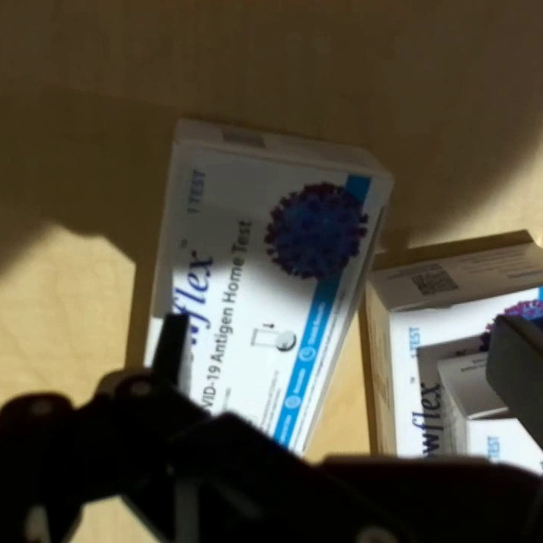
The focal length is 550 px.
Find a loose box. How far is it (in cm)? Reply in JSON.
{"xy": [261, 294], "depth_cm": 17.6}
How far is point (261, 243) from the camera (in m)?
0.17
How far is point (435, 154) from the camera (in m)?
0.19
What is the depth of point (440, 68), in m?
0.18
